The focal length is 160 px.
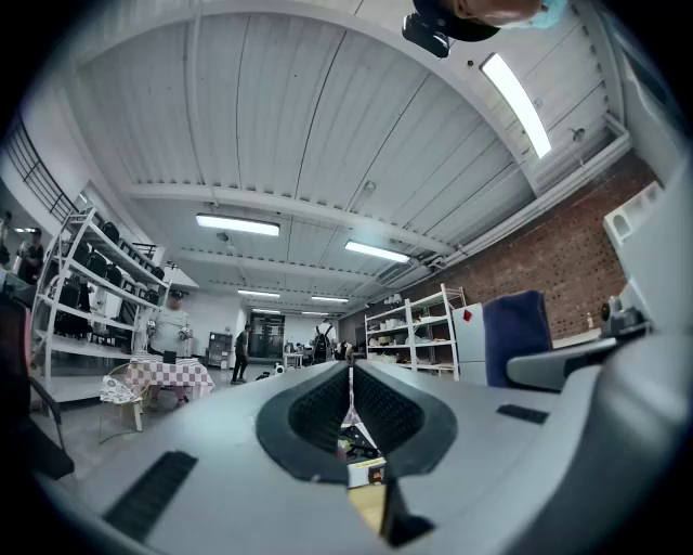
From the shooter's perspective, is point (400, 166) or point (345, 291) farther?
point (345, 291)

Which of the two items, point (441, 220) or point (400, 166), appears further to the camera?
point (441, 220)

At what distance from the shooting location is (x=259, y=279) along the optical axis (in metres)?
4.43

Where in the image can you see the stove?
(367,474)

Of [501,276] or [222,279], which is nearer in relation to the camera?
[501,276]

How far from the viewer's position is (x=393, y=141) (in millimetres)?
1359

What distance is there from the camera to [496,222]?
7.776ft

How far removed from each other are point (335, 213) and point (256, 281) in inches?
144.95

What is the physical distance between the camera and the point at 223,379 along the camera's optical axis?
3.27 m

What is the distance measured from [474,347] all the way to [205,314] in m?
7.32

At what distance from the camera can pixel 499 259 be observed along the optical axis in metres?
2.34

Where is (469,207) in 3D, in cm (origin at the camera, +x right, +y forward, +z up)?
(189.1, 211.2, 113.0)

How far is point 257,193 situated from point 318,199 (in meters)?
0.84

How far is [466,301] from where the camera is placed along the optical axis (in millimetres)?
2865

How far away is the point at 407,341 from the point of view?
3.48 meters

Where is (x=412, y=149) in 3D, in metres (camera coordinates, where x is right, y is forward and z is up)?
(0.673, 1.415, 1.398)

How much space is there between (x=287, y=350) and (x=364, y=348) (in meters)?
2.79

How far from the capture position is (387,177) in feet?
5.85
